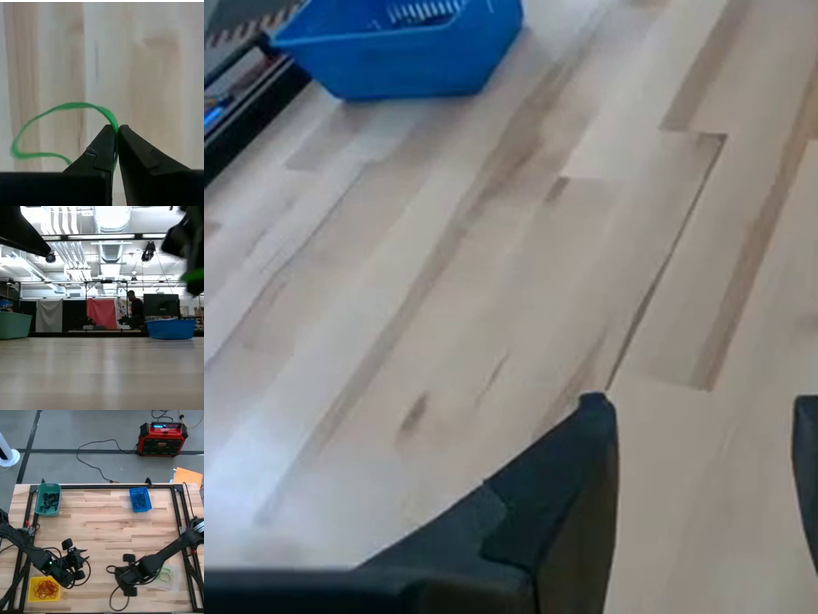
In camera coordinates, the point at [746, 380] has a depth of 267mm.
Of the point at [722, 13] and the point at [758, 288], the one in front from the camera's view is the point at [758, 288].
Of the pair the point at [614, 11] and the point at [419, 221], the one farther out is the point at [614, 11].
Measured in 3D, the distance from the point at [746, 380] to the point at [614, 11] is 320mm.
